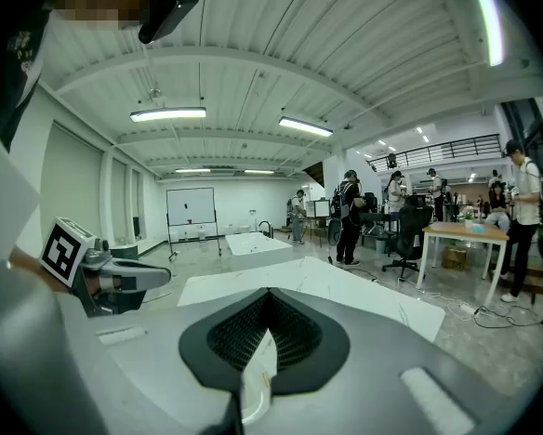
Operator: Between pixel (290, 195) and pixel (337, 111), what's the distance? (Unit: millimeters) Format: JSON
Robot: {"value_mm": 3417}
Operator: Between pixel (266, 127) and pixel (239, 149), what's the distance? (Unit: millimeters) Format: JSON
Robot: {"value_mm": 1308}
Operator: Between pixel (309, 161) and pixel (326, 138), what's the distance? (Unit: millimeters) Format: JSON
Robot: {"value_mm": 1375}
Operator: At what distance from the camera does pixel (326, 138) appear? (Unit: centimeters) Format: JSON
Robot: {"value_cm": 345.7}
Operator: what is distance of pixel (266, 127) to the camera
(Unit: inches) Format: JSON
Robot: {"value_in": 116.2}
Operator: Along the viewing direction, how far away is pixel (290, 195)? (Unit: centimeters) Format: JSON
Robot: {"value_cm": 539.1}
